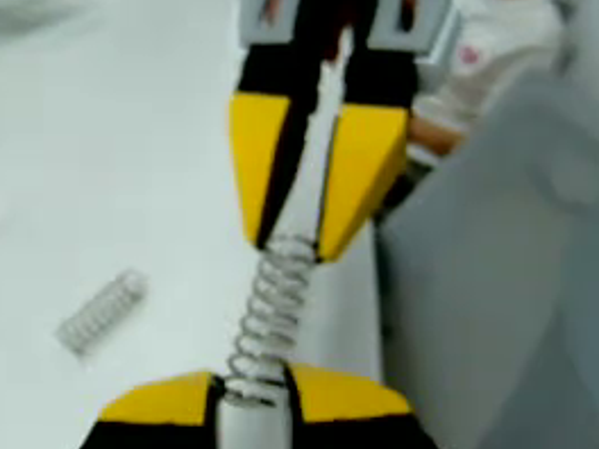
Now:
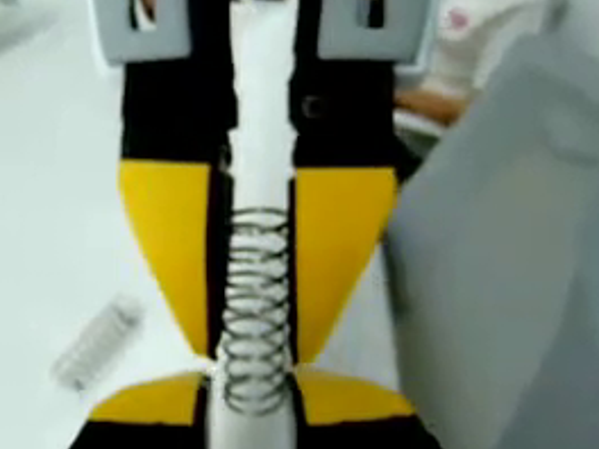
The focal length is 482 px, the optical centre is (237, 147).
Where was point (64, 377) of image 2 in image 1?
[66, 342]
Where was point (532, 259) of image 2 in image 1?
[518, 276]
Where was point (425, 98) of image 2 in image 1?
[429, 130]
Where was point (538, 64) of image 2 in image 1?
[541, 99]
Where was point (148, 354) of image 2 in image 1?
[150, 329]
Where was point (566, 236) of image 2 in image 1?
[551, 257]
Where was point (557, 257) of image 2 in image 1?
[541, 275]
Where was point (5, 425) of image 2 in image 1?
[5, 380]
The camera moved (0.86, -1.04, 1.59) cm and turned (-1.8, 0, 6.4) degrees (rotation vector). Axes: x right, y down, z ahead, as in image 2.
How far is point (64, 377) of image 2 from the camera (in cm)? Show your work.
Match in image 1: (66, 342)
Lens distortion: too large to triangulate
Depth ≈ 17.9 cm
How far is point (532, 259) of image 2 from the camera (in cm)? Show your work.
Match in image 1: (518, 276)
Lens distortion: too large to triangulate
Depth ≈ 18.6 cm
